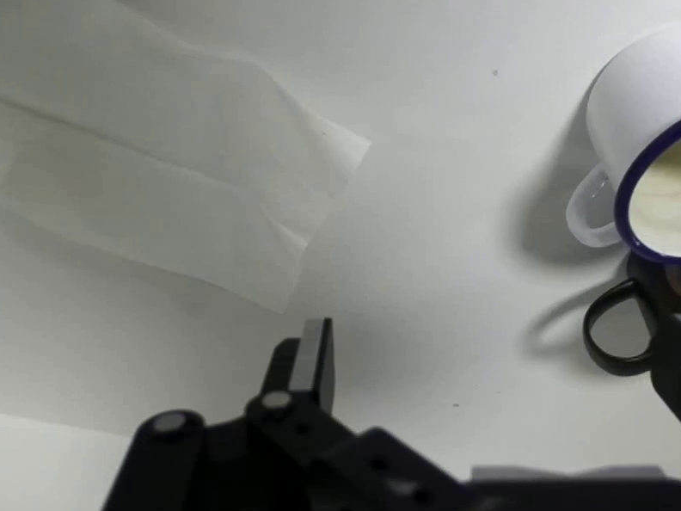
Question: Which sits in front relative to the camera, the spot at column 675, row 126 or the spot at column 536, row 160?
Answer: the spot at column 675, row 126

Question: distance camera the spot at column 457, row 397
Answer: 20.3 inches

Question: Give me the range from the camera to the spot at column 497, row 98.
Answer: 12.1 inches

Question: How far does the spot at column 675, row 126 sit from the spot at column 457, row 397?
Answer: 13.4 inches

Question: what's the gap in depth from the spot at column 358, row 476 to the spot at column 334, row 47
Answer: 8.1 inches

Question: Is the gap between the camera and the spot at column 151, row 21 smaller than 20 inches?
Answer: yep

